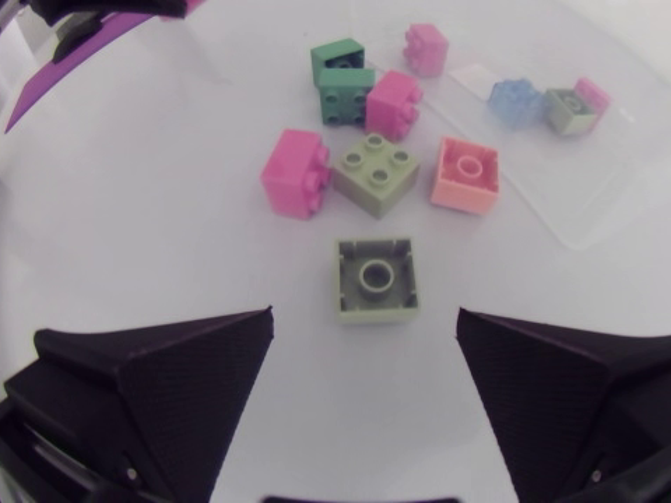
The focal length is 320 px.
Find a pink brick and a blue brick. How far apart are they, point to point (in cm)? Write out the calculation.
Pink brick: pixel (295, 175), depth ≈ 13.3 cm
Blue brick: pixel (516, 102), depth ≈ 18.1 cm
Offset across the image ≈ 14.3 cm
Depth offset = 18.1 - 13.3 = 4.8 cm
Total distance = √(offset across the image² + depth offset²) = √(14.3² + 4.8²) = 15.1 cm
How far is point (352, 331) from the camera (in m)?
0.133
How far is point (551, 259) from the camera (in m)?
0.151
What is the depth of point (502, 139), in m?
0.191
